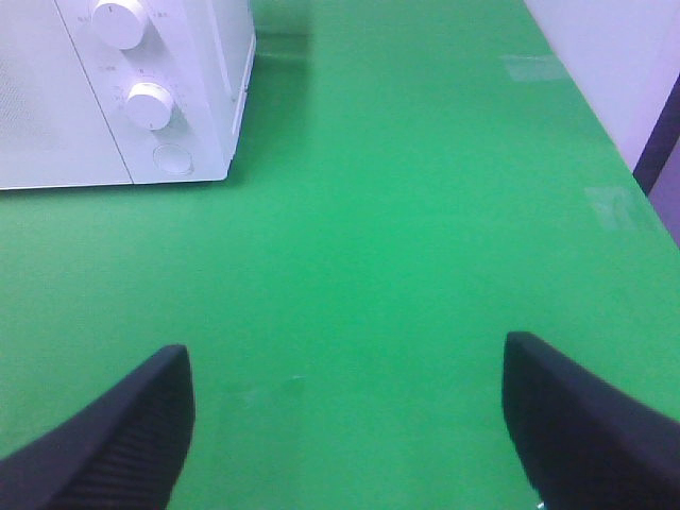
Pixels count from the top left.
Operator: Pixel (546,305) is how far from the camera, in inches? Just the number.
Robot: 16.7
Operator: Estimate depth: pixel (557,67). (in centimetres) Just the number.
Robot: 66.5
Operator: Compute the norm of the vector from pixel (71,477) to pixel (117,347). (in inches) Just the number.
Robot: 14.8
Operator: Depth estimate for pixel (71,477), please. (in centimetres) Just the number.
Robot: 6.7
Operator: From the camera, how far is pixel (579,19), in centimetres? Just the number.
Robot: 62.3
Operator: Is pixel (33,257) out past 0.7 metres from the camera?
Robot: No
